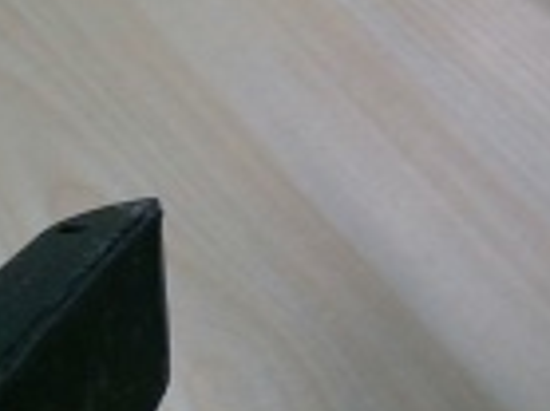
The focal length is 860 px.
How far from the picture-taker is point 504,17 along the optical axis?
17.0 cm

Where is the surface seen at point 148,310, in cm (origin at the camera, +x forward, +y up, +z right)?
(9.3, -1.1, -1.3)

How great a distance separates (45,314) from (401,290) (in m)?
0.088

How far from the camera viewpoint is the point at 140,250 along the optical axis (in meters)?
0.091

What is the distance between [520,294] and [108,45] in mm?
108

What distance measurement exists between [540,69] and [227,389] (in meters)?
0.084

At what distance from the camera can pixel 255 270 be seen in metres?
0.163

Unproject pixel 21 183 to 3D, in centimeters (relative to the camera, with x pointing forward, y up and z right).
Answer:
(18.8, 0.5, -5.1)

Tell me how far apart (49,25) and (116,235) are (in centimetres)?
13.0

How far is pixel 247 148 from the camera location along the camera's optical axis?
175mm

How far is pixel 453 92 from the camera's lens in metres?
0.166

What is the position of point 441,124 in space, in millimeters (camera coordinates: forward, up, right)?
(164, 16, 32)

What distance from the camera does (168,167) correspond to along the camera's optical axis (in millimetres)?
179

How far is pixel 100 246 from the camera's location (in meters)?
0.086

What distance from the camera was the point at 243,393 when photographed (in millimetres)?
153

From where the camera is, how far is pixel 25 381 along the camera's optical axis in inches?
2.77

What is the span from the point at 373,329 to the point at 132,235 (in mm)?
71
